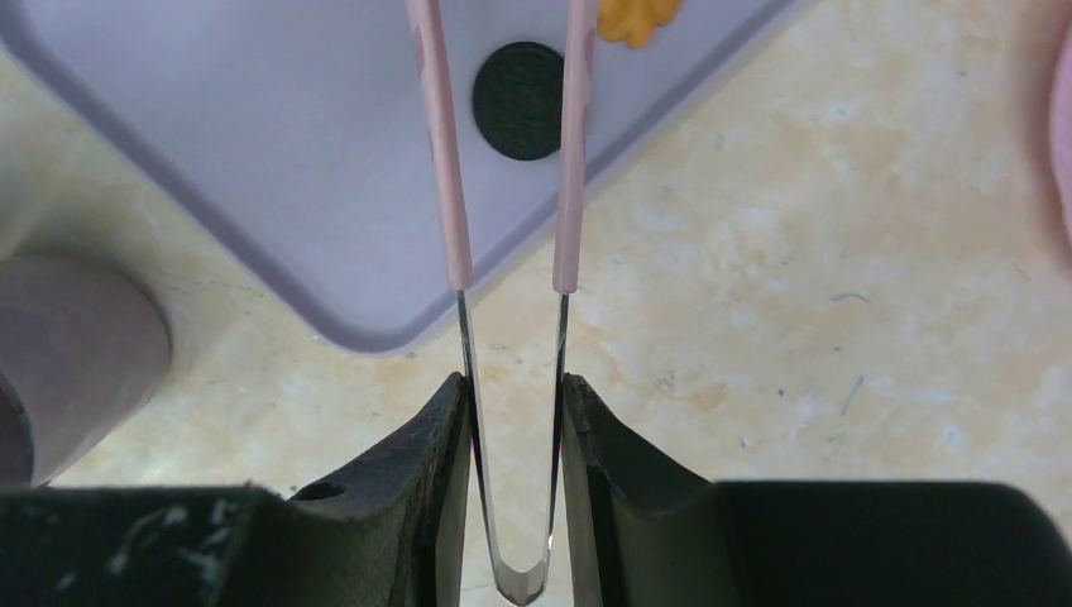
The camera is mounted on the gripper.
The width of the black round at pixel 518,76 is 4cm.
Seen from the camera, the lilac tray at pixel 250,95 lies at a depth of 23cm.
